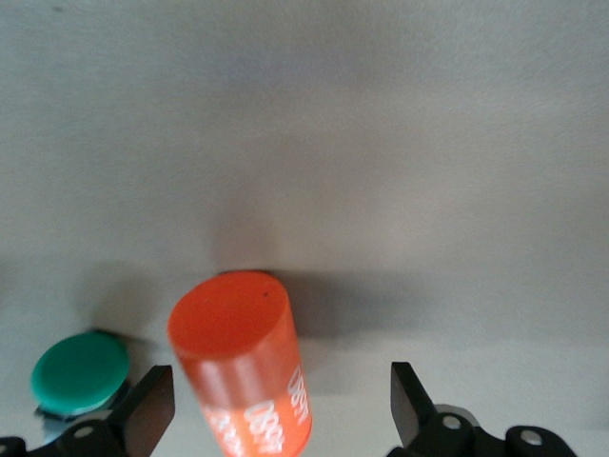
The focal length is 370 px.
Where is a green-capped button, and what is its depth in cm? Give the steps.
Pixel: (79, 371)
Edges: (68, 337), (93, 410)
Apparent size = √((93 − 68)² + (410 − 337)²) = 77 px
Actual size ≈ 3.8 cm
Distance = focal length × actual size / apparent size = 370 × 3.8 / 77 = 18.3 cm
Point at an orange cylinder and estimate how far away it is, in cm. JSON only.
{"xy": [239, 371], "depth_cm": 12.8}
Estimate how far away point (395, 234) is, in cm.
14.1
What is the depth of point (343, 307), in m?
0.16
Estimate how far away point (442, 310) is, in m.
0.16
